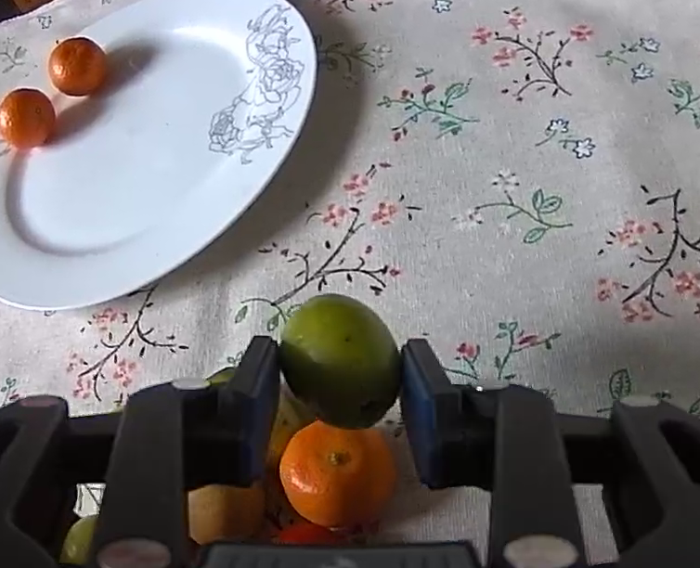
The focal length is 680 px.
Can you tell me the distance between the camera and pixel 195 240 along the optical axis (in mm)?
268

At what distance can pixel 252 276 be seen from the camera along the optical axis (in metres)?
0.268

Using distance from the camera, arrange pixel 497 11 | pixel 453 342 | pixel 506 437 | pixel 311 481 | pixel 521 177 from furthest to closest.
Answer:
1. pixel 497 11
2. pixel 521 177
3. pixel 453 342
4. pixel 311 481
5. pixel 506 437

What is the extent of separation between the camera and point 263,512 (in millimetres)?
206

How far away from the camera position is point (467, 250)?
0.806 feet

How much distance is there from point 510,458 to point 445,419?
24 mm

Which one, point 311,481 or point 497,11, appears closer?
point 311,481

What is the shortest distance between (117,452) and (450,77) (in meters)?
0.249

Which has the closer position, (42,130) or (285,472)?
(285,472)

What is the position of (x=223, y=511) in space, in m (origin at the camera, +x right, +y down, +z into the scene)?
(-0.037, 0.069, 0.198)

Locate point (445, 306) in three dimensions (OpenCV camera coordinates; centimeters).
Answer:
(3.2, 0.8, 23.6)

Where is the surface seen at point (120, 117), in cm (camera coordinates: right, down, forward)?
(-12.0, -8.5, 33.9)

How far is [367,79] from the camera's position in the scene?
303mm

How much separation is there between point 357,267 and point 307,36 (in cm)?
12.2

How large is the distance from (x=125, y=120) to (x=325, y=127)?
114 mm

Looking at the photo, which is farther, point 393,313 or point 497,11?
point 497,11

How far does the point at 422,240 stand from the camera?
25.3 cm

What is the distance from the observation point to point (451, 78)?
290 millimetres

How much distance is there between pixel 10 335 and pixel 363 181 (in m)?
0.174

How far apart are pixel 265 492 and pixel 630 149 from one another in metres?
0.178

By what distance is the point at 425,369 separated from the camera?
125 millimetres

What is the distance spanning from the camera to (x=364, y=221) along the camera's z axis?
0.265 meters

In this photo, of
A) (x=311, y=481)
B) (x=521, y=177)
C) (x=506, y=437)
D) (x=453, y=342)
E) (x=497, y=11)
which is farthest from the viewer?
(x=497, y=11)
